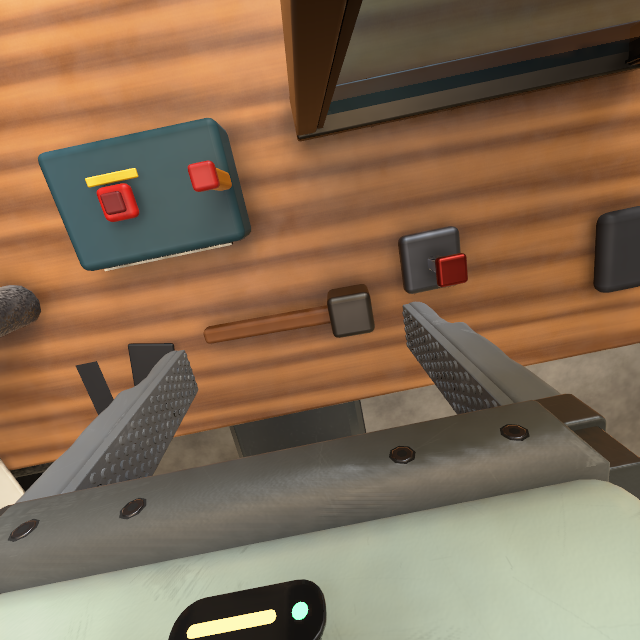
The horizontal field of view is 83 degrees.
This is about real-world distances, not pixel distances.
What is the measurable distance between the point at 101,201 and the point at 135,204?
40mm

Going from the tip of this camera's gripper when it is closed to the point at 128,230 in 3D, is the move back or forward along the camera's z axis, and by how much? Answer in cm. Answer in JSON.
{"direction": "forward", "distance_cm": 31.0}

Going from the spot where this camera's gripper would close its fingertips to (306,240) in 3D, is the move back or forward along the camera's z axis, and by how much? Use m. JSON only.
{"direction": "forward", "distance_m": 0.416}

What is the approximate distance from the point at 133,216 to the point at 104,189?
45mm

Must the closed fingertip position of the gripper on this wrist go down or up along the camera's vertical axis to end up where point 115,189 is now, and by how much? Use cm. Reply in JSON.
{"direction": "up", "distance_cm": 18.2}

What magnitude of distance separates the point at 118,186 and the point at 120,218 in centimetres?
4.0

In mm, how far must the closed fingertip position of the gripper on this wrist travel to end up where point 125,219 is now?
413

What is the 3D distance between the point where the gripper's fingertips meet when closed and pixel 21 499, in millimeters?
117

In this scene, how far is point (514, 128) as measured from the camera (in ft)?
1.849

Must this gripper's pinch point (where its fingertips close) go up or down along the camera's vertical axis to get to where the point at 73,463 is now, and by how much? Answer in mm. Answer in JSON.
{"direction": "down", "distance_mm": 26}

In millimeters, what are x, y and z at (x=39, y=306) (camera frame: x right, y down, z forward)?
(-474, -23, 609)

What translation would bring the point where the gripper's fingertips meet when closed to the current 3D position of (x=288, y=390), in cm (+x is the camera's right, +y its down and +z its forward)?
(-4.9, 12.0, 50.1)

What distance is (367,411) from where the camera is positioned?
1545 mm

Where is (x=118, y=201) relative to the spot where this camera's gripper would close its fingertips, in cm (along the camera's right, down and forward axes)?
(-24.5, -16.5, 27.4)

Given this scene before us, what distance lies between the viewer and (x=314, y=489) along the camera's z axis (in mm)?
62

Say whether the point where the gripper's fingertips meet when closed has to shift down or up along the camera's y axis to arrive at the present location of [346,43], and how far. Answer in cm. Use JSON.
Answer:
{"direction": "up", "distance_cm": 20.0}

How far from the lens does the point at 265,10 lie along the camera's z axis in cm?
50.0

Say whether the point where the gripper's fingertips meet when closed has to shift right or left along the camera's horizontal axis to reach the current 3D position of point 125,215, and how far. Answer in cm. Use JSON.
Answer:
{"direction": "left", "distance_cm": 24.4}

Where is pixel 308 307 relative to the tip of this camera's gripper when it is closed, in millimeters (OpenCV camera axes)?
(-9, -37, 452)

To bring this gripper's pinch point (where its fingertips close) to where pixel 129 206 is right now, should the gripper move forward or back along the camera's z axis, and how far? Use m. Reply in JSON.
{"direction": "forward", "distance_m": 0.285}
